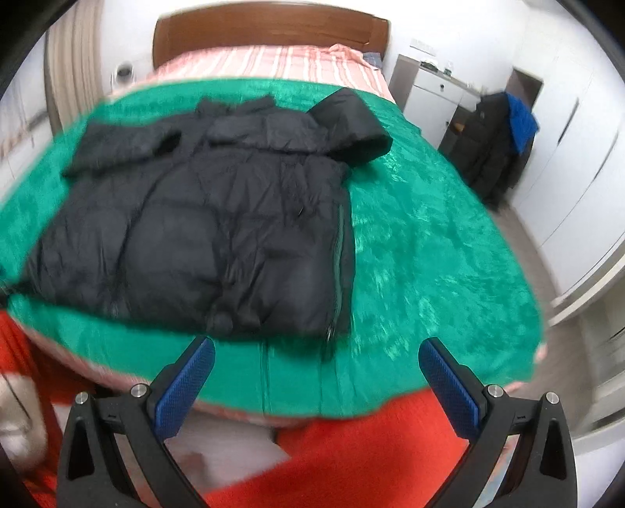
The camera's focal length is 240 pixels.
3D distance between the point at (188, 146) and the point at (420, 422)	21.3 inches
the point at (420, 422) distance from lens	7.2 inches
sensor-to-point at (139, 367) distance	7.3 inches
